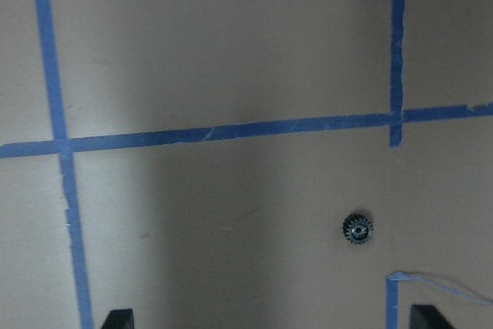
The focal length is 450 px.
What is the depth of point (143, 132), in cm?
32.6
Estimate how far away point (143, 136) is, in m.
0.327
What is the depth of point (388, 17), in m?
0.322
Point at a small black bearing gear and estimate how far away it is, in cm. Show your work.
Location: (358, 226)
Edge pixels: (347, 217), (369, 239)
Span in pixels = sqrt((369 - 347)^2 + (239 - 217)^2) = 31 px
Physical span: about 2.4 cm
Depth = focal length * physical span / span in pixels = 450 * 2.4 / 31 = 34.8 cm
